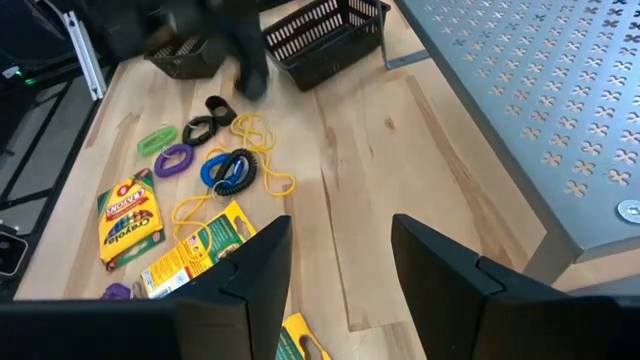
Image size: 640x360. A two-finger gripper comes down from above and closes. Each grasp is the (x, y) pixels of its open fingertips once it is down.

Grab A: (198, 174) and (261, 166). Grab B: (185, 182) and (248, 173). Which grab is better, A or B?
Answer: A

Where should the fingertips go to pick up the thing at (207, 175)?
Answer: [[195, 186], [265, 157]]

